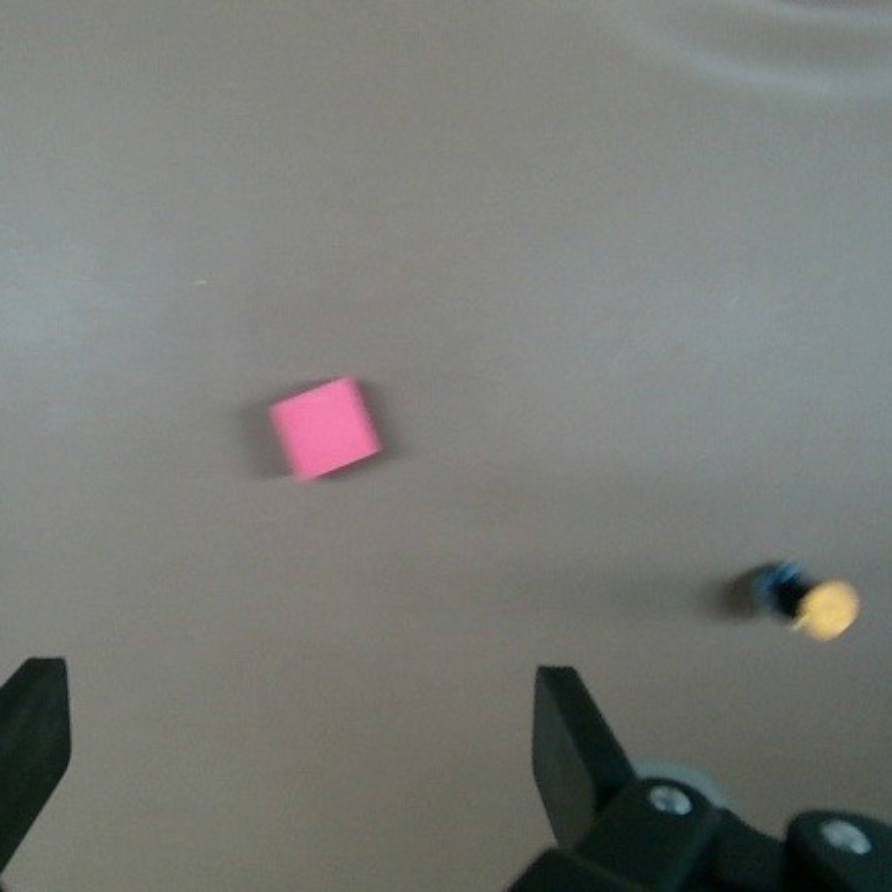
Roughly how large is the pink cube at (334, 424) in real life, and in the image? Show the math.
Physical size ≈ 6.5 cm
Edge pixels: (283, 446), (366, 412)
Size in pixels = √((366 − 283)² + (446 − 412)²) = 90 px
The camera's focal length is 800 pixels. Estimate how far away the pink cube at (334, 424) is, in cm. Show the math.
Depth = focal length × physical size ÷ size in pixels = 800 × 6.5 ÷ 90 = 57.8 cm
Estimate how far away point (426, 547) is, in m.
0.642
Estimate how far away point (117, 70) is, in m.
0.614
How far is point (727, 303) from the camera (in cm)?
64.8
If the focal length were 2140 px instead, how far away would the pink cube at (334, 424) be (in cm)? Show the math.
Depth = focal length × physical size ÷ size in pixels = 2140 × 6.5 ÷ 90 = 154.6 cm
